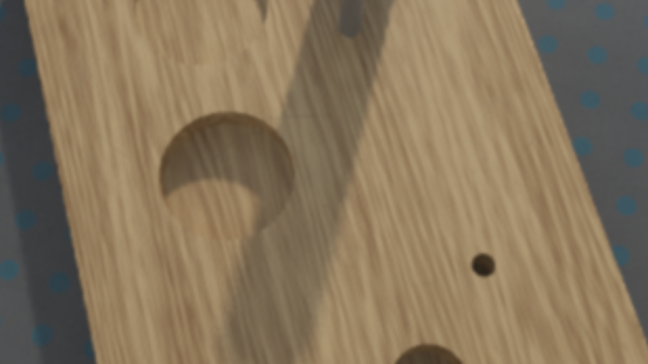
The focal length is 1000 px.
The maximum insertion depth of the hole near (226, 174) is 0.4in.
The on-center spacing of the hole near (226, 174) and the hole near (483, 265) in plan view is 3.0in.
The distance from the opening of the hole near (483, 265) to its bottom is 0.5in.
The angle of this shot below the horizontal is 72 degrees.
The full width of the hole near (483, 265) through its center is 0.3in.
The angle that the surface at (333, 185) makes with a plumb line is 90 degrees.
